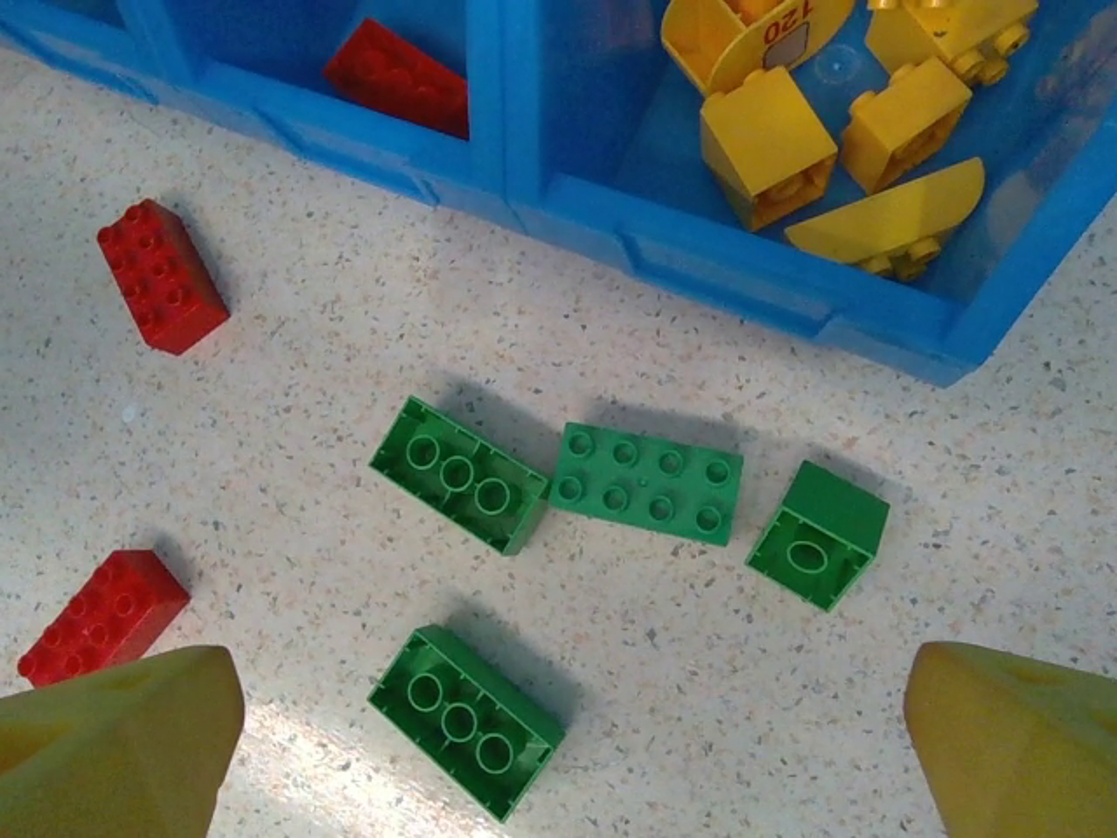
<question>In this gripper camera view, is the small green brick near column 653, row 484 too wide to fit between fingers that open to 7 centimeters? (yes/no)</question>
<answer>no</answer>
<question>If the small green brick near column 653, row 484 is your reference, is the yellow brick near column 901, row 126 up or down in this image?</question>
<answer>up</answer>
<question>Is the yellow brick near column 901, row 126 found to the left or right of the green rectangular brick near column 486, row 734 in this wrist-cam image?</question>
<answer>right</answer>
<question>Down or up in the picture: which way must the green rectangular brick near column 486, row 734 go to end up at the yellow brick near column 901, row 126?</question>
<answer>up</answer>
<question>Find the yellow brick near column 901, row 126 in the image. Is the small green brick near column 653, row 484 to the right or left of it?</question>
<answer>left</answer>
